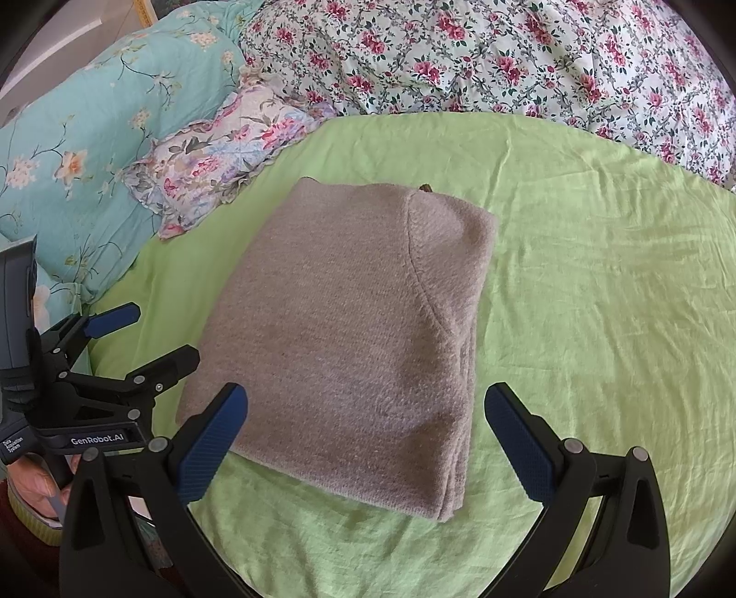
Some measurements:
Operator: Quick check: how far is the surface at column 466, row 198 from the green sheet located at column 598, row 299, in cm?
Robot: 18.7
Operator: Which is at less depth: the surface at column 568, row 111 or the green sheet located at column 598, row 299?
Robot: green sheet located at column 598, row 299
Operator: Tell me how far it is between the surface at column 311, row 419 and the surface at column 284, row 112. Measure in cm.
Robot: 60.7
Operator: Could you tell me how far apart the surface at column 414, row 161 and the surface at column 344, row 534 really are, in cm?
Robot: 43.0
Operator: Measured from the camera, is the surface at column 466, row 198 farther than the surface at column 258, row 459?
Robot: Yes.
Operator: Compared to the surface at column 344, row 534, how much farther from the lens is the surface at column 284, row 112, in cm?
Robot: 34.8
